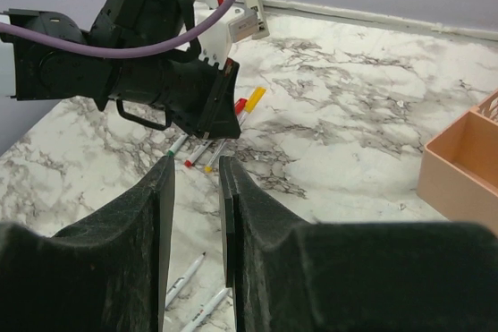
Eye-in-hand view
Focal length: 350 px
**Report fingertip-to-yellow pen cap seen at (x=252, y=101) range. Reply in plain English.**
Measured from the fingertips, the yellow pen cap seen at (x=252, y=101) is 40.5 centimetres away.

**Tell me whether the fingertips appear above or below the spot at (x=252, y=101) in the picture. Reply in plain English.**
In the picture, the fingertips are below the spot at (x=252, y=101).

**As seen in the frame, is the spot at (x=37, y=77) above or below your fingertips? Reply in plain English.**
The spot at (x=37, y=77) appears above the fingertips in the frame.

